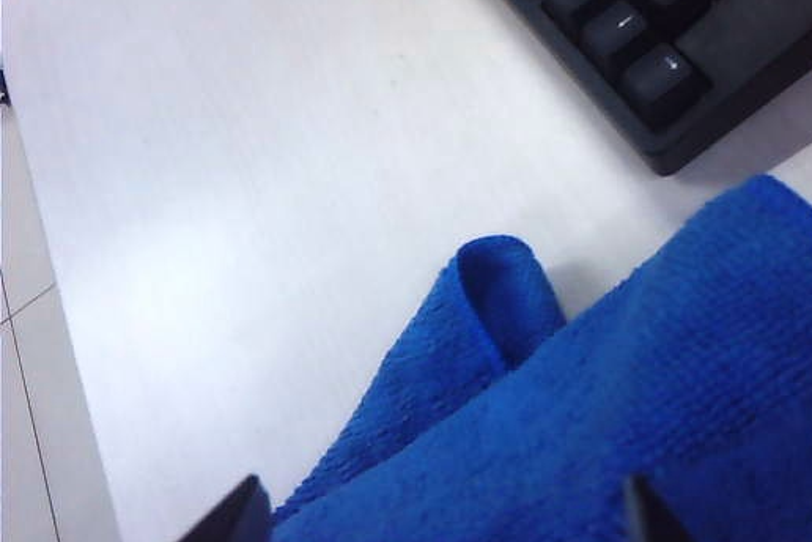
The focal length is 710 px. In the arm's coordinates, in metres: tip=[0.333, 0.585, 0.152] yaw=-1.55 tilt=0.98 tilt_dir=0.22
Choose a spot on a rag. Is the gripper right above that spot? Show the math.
Rag: pixel (708, 410)
Going straight down, the gripper lands at: (598, 500)
Gap right in the picture: about 0.033 m
Gap up in the picture: about 0.012 m
Picture right, in the arm's axes = (cos(yaw), sin(yaw)) = (cos(-1.55), sin(-1.55)) = (0.021, -1.000)
Picture up, in the arm's axes = (-sin(yaw), cos(yaw)) = (1.000, 0.021)
Move = gap right * picture right + gap up * picture up = 0.033 * (0.021, -1.000) + 0.012 * (1.000, 0.021) = (0.013, -0.033) m
Goal = tip + move = (0.333, 0.585) + (0.013, -0.033) = (0.346, 0.552) m
Length of the move = sqrt(0.013^2 + (-0.033)^2) = 0.035 m
Lined up (within 0.02 m)? 0.035 >= 0.02, so no
